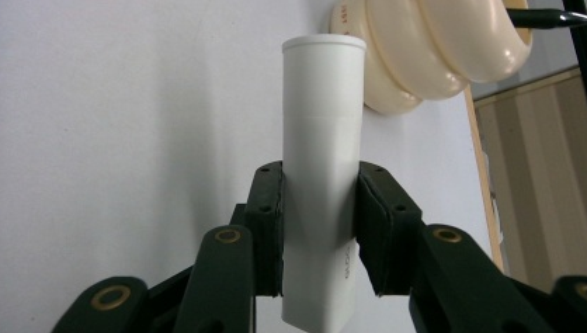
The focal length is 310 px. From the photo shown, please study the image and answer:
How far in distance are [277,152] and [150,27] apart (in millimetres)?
85

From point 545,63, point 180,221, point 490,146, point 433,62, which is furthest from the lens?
point 490,146

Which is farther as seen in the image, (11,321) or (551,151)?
(551,151)

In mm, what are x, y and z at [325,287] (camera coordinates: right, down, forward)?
(8, 32, 80)

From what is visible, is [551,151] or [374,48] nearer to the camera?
[374,48]

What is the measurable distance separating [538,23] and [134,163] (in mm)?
237

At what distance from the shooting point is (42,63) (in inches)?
4.24

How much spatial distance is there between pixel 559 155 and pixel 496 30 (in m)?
1.307

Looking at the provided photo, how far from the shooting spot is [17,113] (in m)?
0.101

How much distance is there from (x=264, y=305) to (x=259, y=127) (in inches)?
3.53

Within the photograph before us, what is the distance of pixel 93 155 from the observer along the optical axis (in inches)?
4.42

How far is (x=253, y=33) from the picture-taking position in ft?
0.572

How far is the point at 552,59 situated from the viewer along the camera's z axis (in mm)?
1119

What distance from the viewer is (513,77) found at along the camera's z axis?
1217 millimetres

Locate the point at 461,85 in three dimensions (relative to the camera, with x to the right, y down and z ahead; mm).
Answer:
(107, -52, 194)

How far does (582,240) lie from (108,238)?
4.796 ft

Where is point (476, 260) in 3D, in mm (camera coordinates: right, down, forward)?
(35, 18, 58)

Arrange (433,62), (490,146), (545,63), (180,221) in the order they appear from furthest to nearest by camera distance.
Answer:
(490,146) → (545,63) → (433,62) → (180,221)

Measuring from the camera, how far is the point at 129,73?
0.414 ft

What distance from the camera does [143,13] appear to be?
0.443ft

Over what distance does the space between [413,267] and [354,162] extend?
29mm

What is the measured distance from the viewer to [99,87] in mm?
118
